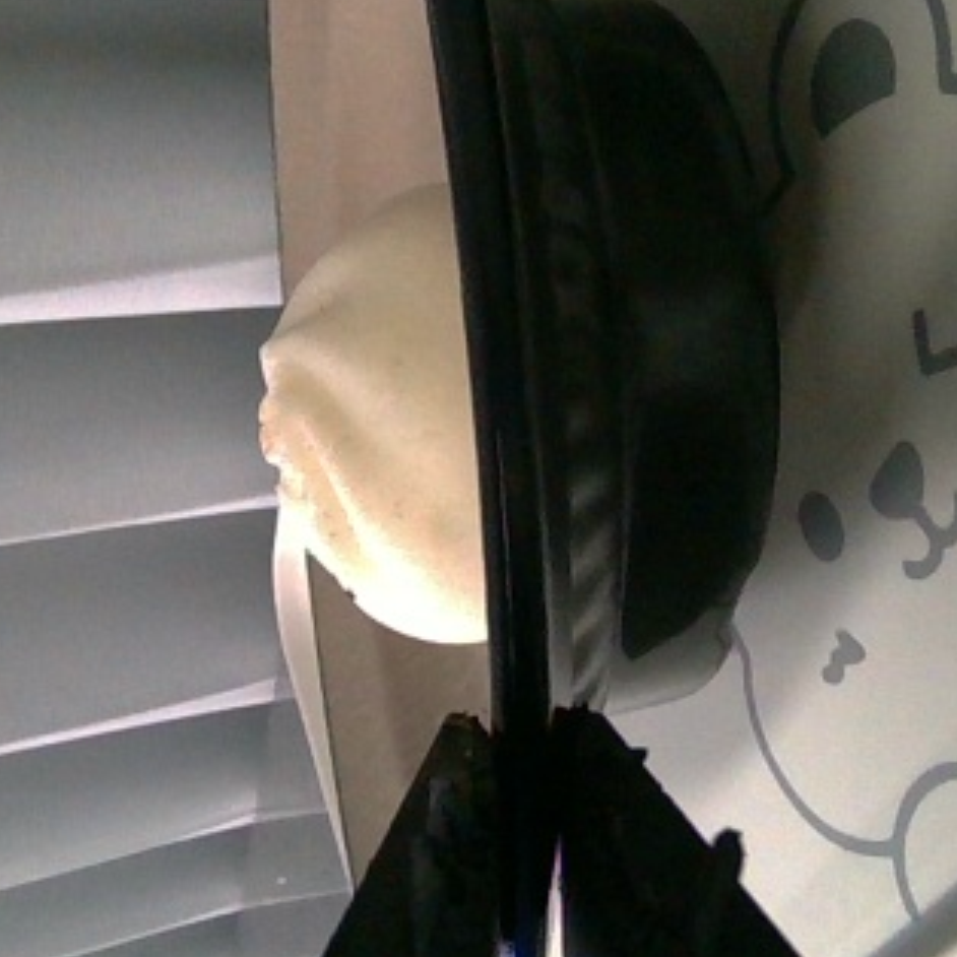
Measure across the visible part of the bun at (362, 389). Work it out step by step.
Physical size ≈ 5.3 cm
Edge pixels: (349, 237), (384, 622)
Size in pixels = √((384 - 349)² + (622 - 237)²) = 387 px
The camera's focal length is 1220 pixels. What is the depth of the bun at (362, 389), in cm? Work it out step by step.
Depth = focal length × physical size / size in pixels = 1220 × 5.3 / 387 = 16.7 cm
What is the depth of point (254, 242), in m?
0.38
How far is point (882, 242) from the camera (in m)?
0.15
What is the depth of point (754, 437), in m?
0.14
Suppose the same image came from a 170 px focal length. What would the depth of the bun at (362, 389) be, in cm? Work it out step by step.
Depth = focal length × physical size / size in pixels = 170 × 5.3 / 387 = 2.3 cm
